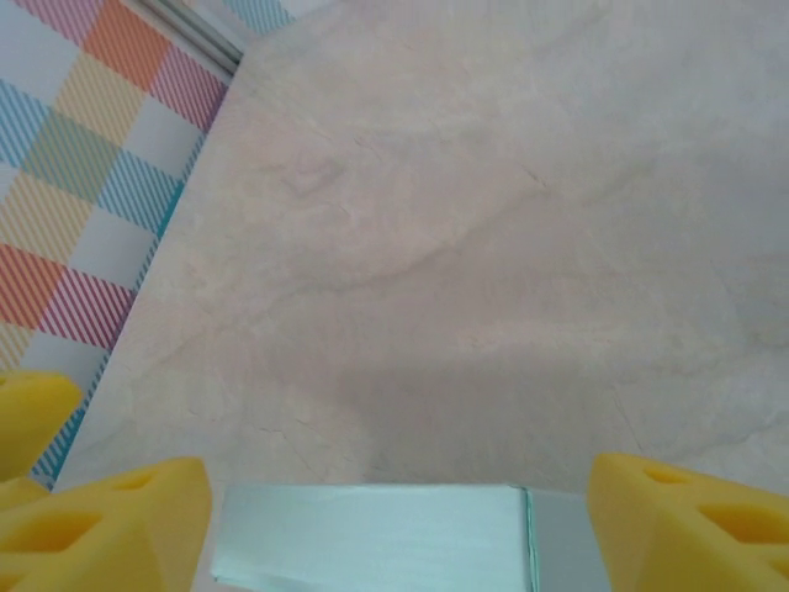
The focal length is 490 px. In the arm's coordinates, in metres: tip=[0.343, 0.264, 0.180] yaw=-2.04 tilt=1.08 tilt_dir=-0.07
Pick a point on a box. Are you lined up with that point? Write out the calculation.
Box: pixel (371, 537)
Where the gripper would land, going straight down: (542, 505)
Offset right in the picture ~ -0.061 m
Offset up in the picture ~ -0.007 m
Picture right, in the arm's axes = (cos(yaw), sin(yaw)) = (cos(-2.04), sin(-2.04)) = (-0.452, -0.892)
Picture up, in the arm's axes = (-sin(yaw), cos(yaw)) = (0.892, -0.452)
Move = offset right * picture right + offset up * picture up = -0.061 * (-0.452, -0.892) + (-0.007) * (0.892, -0.452) = (0.021, 0.058) m
New position = tip + move = (0.343, 0.264) + (0.021, 0.058) = (0.364, 0.322) m
Distance to move = sqrt(0.021**2 + 0.058**2) = 0.062 m
Lined up (within 0.02 m)? 0.062 >= 0.02, so no
